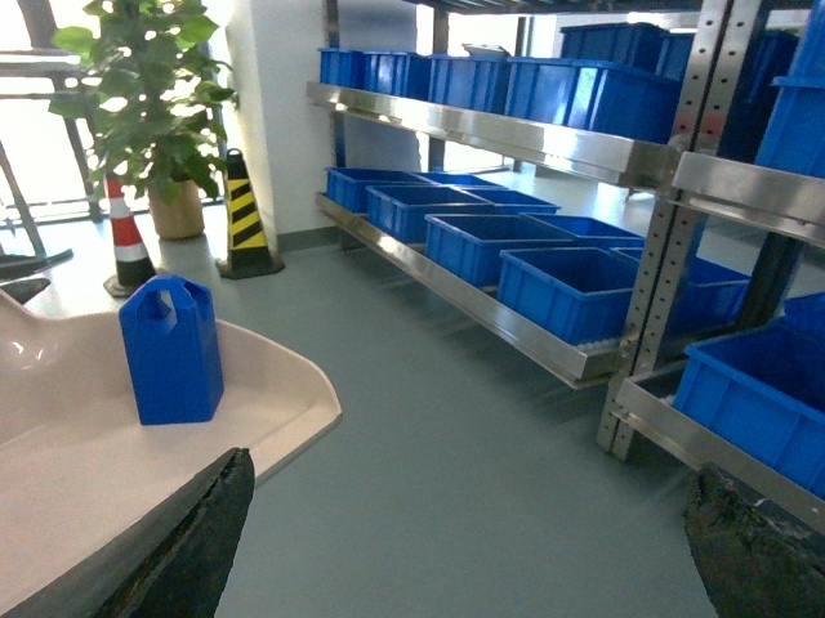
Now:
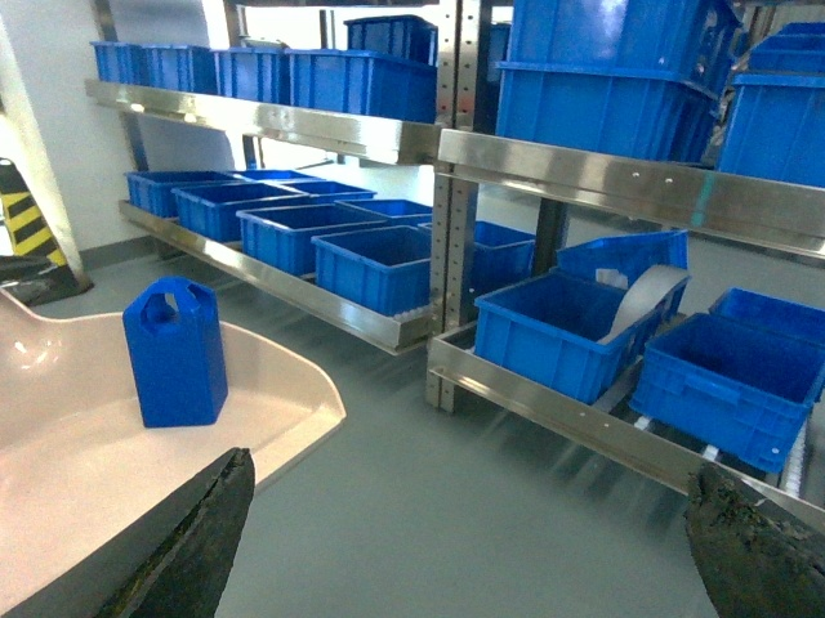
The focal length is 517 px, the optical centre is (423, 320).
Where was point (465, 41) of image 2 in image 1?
[728, 52]
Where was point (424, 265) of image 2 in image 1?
[620, 296]
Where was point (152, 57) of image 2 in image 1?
[371, 62]
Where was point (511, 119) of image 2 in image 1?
[782, 146]
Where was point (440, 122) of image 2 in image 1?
[674, 143]
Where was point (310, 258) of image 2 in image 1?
[494, 271]
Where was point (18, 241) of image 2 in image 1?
[234, 221]
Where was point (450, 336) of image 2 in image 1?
[643, 380]
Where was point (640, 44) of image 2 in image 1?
out of view
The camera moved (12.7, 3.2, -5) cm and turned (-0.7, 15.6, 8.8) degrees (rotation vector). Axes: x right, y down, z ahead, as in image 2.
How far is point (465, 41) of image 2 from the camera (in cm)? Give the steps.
Match in image 1: (728, 52)
Lens distortion: small
Without the rotation = (728, 52) rotated by (0.7, -15.6, -8.8) degrees = (524, 42)
Disparity in x = 524 − 465 = 59 px
Pixels from centre = 524 − 423 = 101 px
Depth = (focal length × move right − pixels from centre × move ahead) ÷ disparity = (517 × 12.7 − 101 × (-5)) ÷ 59 = (6565.9 − (-505)) ÷ 59 = 7070.9 ÷ 59 = 119.8 cm
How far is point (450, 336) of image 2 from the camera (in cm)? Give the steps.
Match in image 1: (643, 380)
Lens distortion: small
Without the rotation = (643, 380) rotated by (0.7, -15.6, -8.8) degrees = (496, 348)
Disparity in x = 496 − 450 = 46 px
Pixels from centre = 496 − 423 = 73 px
Depth = (focal length × move right − pixels from centre × move ahead) ÷ disparity = (517 × 12.7 − 73 × (-5)) ÷ 46 = (6565.9 − (-365)) ÷ 46 = 6930.9 ÷ 46 = 150.7 cm
